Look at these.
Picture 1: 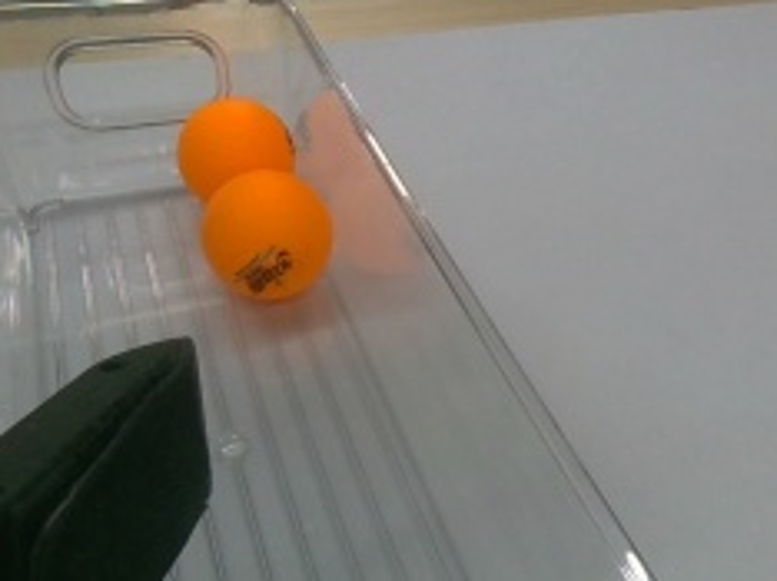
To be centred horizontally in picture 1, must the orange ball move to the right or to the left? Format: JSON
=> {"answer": "right"}
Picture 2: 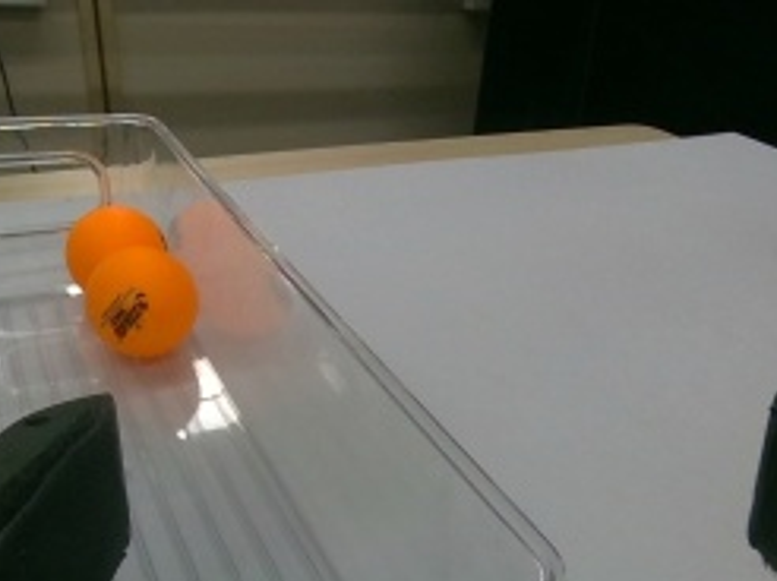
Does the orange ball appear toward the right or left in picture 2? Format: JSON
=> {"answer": "left"}
